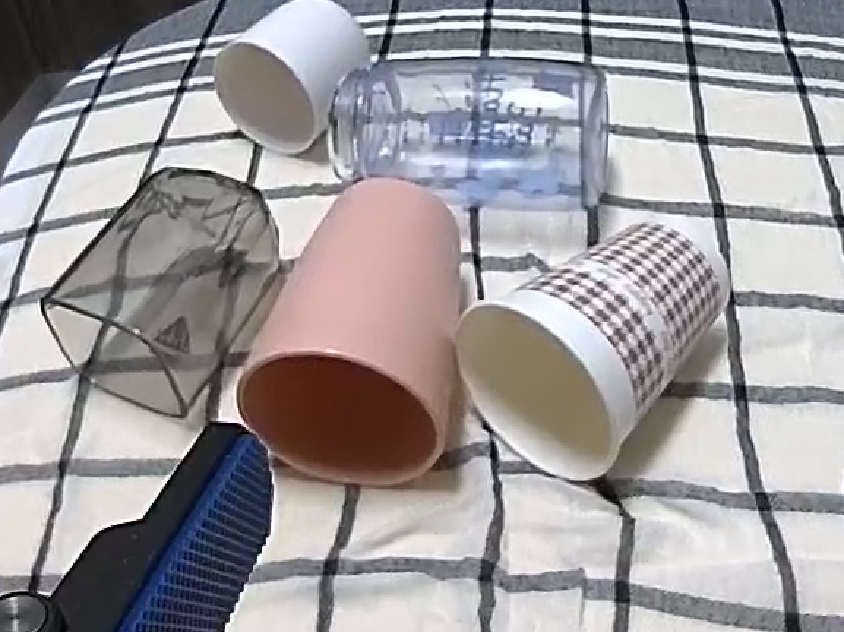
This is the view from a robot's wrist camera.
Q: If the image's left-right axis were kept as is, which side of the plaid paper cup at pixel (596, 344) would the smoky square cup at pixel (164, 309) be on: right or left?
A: left
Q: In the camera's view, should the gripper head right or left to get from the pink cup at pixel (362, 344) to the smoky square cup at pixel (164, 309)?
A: left
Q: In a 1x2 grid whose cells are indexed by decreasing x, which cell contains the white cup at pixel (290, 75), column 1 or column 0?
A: column 1
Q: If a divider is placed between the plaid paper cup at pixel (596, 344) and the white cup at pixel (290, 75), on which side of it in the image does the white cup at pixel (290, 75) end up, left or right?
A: left
